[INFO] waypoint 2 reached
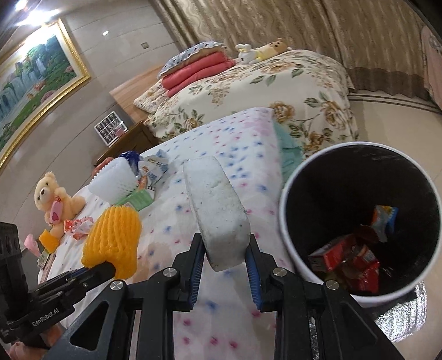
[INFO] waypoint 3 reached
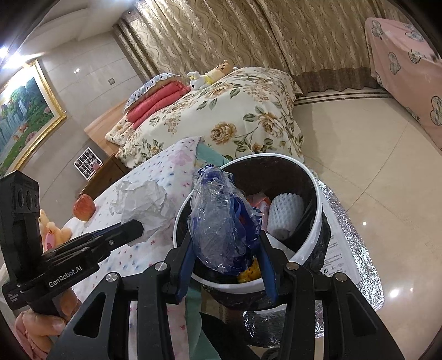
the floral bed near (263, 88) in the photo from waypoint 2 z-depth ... 74.6 cm.
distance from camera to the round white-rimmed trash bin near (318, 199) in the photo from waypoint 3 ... 15.8 cm.
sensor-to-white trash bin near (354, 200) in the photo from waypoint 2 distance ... 22.2 cm.
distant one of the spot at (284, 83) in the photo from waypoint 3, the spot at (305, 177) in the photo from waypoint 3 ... The spot at (284, 83) in the photo from waypoint 3.
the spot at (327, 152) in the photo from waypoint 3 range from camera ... 80.8 cm.
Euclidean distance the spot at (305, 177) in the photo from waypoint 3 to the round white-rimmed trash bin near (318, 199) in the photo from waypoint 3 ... 4.7 cm.
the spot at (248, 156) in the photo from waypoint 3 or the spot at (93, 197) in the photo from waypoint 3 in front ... The spot at (248, 156) in the photo from waypoint 3.
